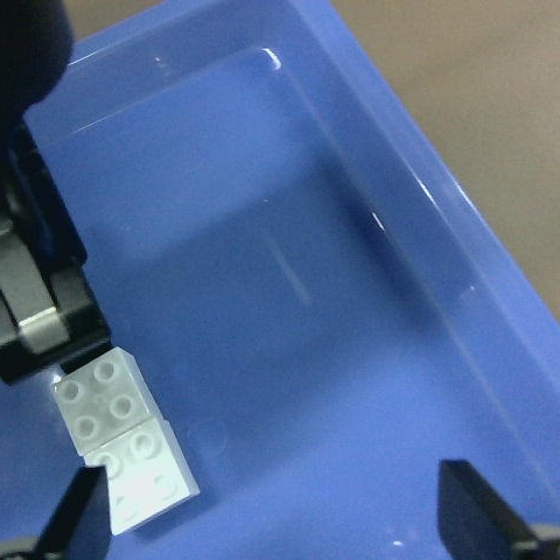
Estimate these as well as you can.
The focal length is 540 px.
> Find: distance between gripper tips and the white block at (151, 478). Give it in cm. Use a full sentence.
The white block at (151, 478) is located 6.6 cm from the end effector's fingertips.
> is it lined up with the blue tray at (329, 323) within 2 cm or not
Reply YES or NO.
NO
> How far does the TCP still need to travel forward to reach the level of the blue tray at (329, 323)? Give it in cm. Use a full sentence.
Depth-wise, along the approach, the blue tray at (329, 323) lies in front of the fingers by 8.0 cm.
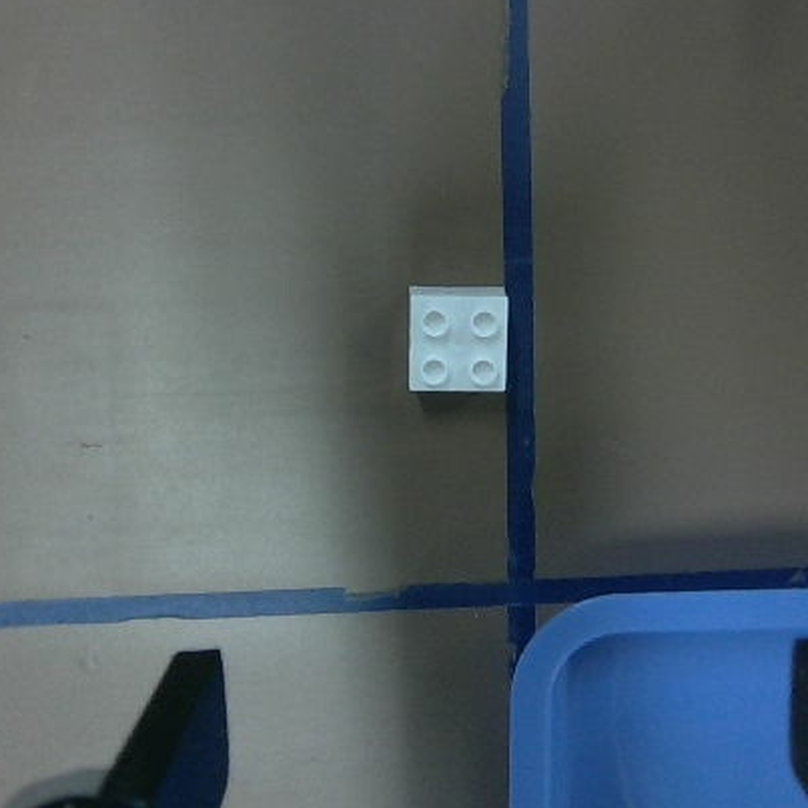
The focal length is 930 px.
> Find: distance between gripper tips and the blue tray at (648, 698). Give it in cm. Use a full sentence.
The blue tray at (648, 698) is located 21.4 cm from the end effector's fingertips.
> How far does the TCP still need to travel forward to reach the level of the white block at (456, 323)? Give it in cm. Use a full sentence.
Depth-wise, along the approach, the white block at (456, 323) lies in front of the fingers by 14.5 cm.
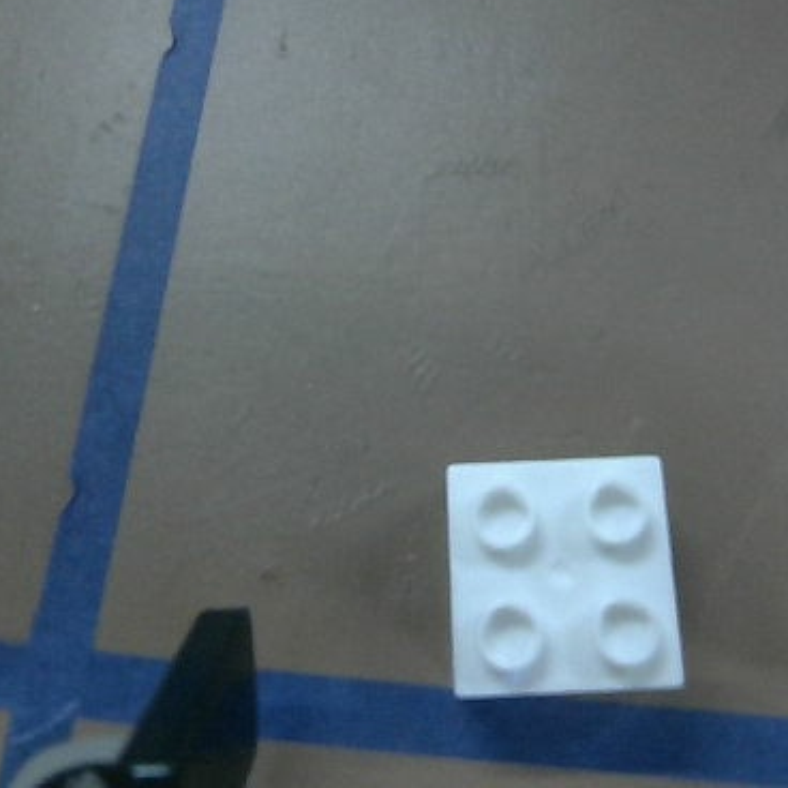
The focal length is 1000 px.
> Find: distance between gripper tips and the white block at (559, 542). Give it in cm. Use a full sentence.
The white block at (559, 542) is located 2.7 cm from the end effector's fingertips.
